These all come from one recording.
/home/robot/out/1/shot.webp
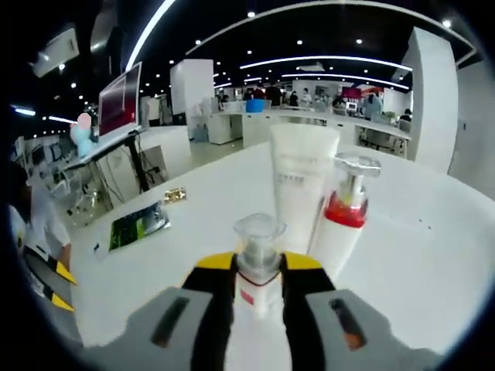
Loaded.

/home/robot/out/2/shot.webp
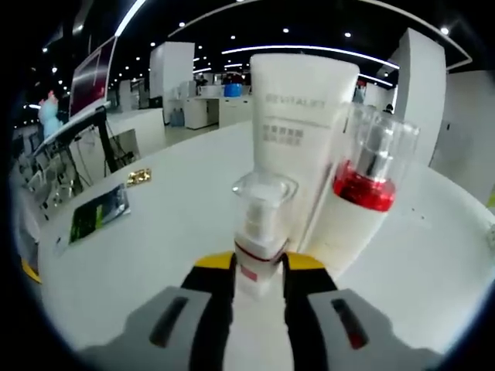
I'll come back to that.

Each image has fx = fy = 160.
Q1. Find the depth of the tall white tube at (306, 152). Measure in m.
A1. 0.082

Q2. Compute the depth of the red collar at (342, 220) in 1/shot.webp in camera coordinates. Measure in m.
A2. 0.113

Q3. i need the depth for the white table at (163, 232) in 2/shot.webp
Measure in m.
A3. 0.184

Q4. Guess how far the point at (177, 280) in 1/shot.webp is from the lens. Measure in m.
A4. 0.178

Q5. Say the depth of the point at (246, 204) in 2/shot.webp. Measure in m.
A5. 0.080

